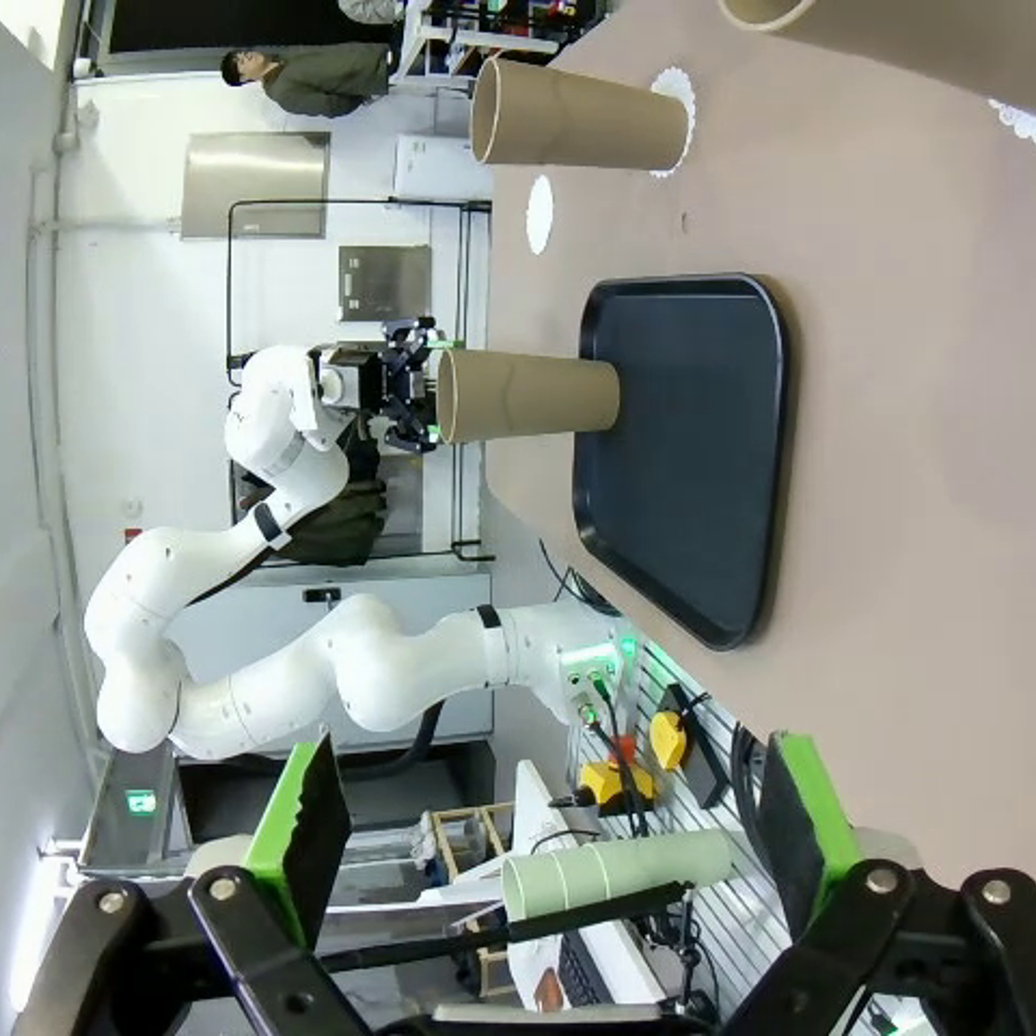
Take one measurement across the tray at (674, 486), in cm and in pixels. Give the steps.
Physical size ~ 26.5 cm
Edges: (671, 618), (690, 277)
Apparent size = sqrt((690 - 671)**2 + (618 - 277)**2) = 342 px
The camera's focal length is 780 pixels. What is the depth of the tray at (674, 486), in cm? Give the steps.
Distance = focal length * physical size / apparent size = 780 * 26.5 / 342 = 60.4 cm
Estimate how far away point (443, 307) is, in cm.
429.6
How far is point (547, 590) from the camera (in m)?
3.523
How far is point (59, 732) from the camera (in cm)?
357.0
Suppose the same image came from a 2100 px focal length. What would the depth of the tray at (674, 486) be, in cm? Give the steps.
Distance = focal length * physical size / apparent size = 2100 * 26.5 / 342 = 162.7 cm
